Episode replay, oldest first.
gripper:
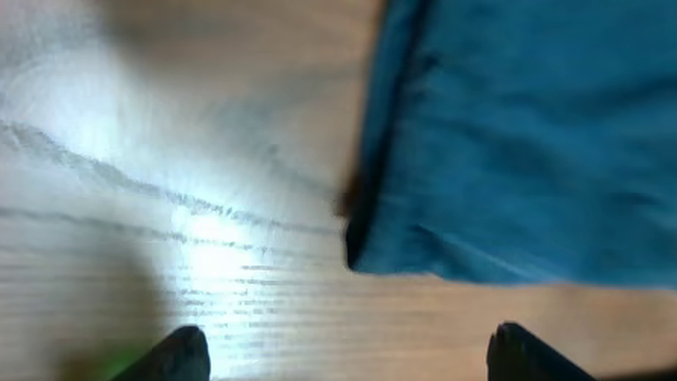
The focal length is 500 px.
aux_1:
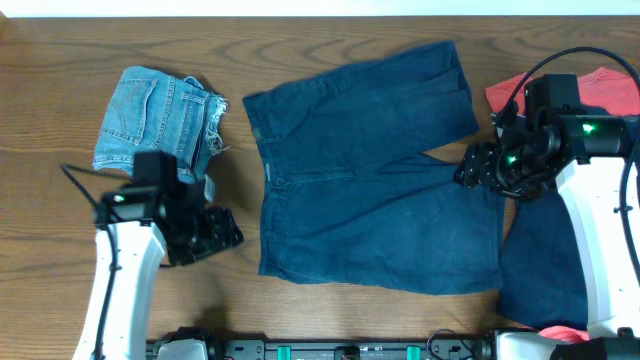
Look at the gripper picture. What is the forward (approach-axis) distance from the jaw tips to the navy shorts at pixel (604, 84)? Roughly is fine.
0.15 m

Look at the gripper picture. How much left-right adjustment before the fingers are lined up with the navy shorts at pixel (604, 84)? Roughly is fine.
0.12 m to the right

